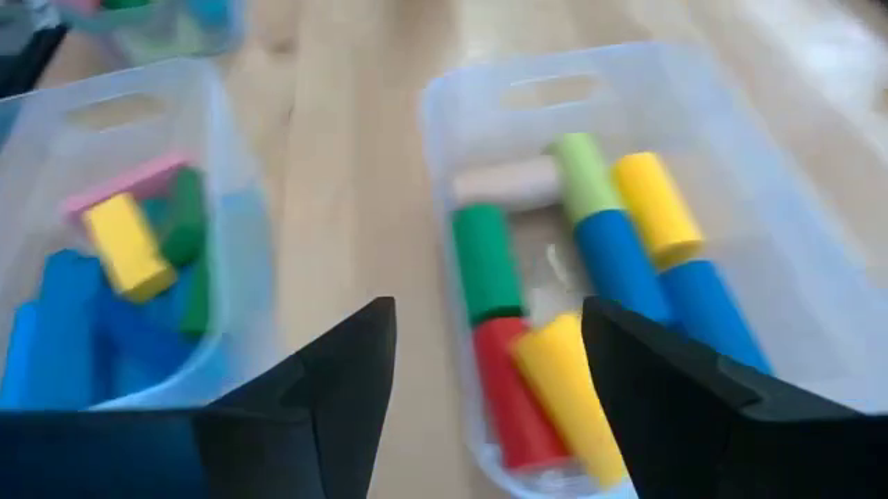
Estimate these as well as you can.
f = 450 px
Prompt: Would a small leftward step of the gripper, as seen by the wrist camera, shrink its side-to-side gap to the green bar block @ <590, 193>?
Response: no

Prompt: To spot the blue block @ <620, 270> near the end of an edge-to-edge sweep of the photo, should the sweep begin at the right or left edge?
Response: left

